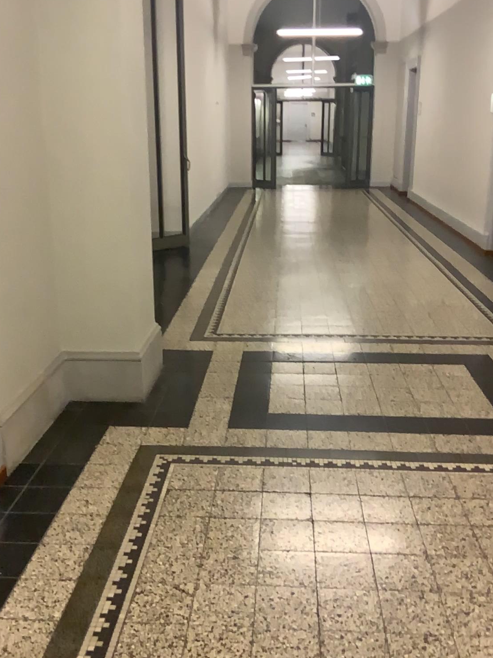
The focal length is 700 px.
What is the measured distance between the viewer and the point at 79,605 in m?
2.31

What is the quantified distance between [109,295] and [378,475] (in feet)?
5.54

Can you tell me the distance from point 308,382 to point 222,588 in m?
1.91

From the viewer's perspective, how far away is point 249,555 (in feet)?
8.40

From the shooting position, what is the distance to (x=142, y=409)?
150 inches

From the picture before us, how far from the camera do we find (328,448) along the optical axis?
11.0 ft

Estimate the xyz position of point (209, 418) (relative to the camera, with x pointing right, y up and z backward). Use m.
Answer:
(-0.19, -0.46, -3.68)

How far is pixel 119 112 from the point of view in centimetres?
348

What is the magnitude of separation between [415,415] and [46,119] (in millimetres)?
2432

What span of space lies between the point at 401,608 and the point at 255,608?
464 millimetres

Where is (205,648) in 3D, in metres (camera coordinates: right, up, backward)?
(-0.12, -0.94, -2.13)

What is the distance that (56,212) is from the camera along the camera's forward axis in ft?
12.0

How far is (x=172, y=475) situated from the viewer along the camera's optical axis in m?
3.11

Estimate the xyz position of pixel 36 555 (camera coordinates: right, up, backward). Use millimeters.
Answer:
(-745, -800, -2548)

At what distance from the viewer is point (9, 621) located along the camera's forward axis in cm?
223

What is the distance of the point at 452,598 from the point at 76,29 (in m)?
2.98

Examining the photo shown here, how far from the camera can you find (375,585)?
2403 mm

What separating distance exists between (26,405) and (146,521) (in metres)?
0.94

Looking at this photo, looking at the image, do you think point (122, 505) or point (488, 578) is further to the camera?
point (122, 505)
